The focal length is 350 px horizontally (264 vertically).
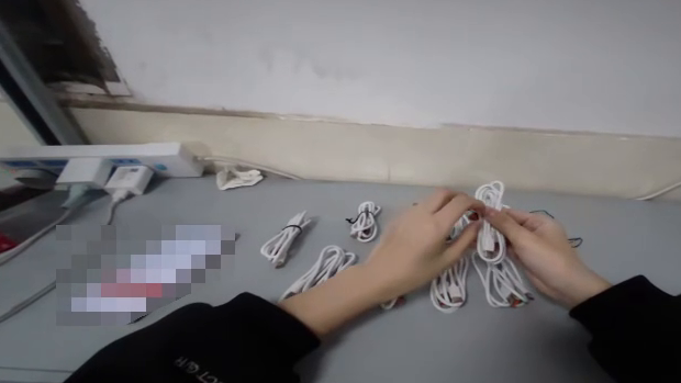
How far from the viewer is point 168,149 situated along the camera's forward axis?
1.857 ft

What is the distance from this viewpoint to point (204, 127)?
59.4 centimetres

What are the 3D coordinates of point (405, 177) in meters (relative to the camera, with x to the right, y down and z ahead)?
(0.107, -0.029, 0.554)

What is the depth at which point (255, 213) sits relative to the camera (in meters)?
0.491

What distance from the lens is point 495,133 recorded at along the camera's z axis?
477 mm

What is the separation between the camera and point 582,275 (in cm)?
23.0

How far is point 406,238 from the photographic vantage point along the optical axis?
25.5 centimetres

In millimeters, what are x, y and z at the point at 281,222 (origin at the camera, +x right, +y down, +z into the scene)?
(-70, 53, 468)

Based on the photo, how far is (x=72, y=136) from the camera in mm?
636

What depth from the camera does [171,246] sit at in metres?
0.401

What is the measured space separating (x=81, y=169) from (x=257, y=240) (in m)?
0.295

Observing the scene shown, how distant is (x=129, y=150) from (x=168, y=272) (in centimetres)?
28.5

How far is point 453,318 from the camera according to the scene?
0.940 feet

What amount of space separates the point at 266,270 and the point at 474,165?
0.351 m

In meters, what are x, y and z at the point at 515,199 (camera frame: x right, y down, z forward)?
(0.266, 0.016, 0.487)

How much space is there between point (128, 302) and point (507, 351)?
35.0cm
